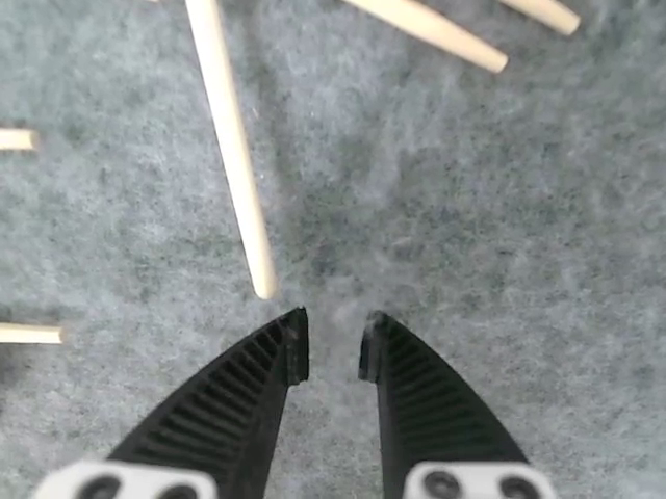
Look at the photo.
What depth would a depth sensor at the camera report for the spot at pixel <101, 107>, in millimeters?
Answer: 110
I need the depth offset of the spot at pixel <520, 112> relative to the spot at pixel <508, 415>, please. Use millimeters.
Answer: -35
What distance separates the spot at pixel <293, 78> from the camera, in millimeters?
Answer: 106
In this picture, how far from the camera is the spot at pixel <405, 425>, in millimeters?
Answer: 89
